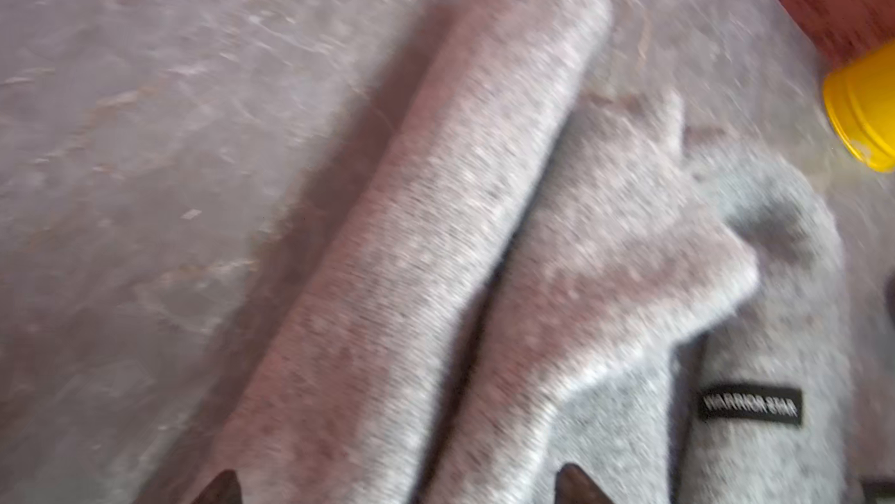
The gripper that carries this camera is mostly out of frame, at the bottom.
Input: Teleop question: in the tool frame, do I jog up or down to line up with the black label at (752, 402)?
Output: down
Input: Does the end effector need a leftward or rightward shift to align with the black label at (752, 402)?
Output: right
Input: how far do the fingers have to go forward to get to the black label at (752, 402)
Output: roughly 3.7 in
